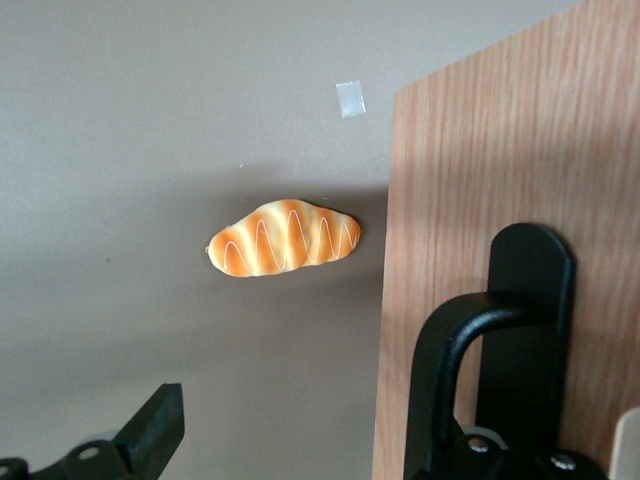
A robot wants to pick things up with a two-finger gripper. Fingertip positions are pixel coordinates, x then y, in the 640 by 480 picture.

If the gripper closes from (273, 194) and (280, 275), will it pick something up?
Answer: Yes

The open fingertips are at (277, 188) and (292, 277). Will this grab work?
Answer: Yes

